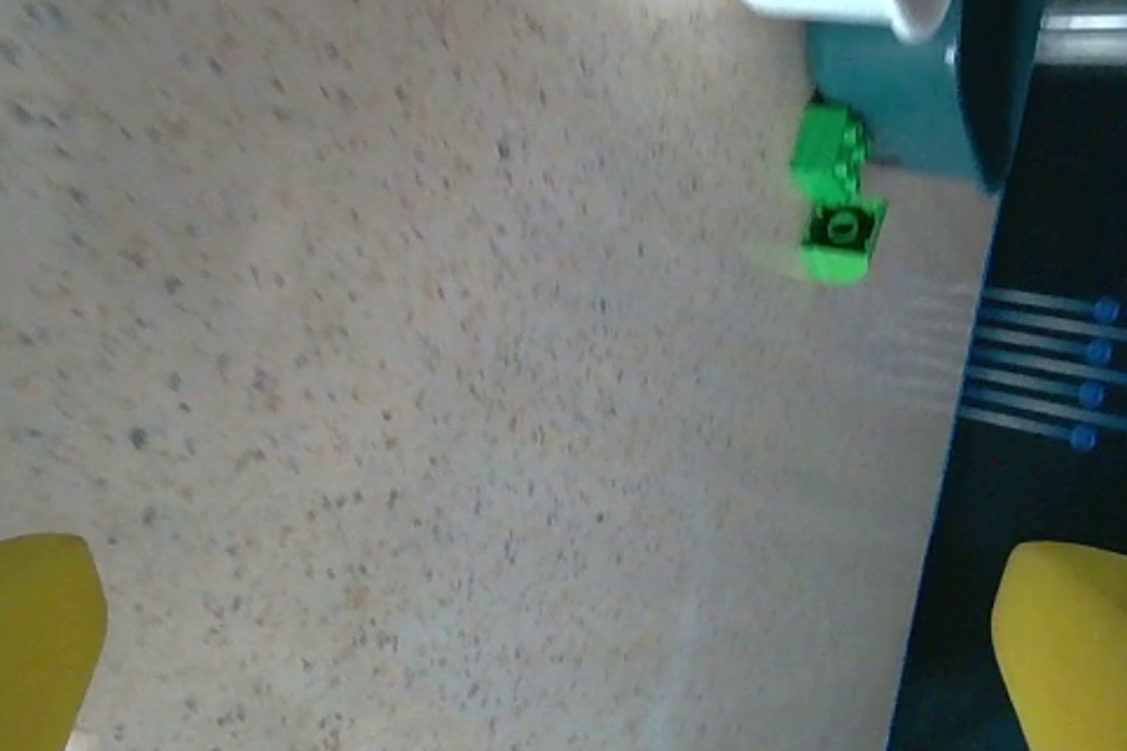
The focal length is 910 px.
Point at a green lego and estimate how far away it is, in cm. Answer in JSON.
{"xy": [831, 148], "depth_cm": 39.0}
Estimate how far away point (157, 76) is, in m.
0.161
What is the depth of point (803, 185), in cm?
40.4
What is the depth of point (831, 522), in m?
0.513
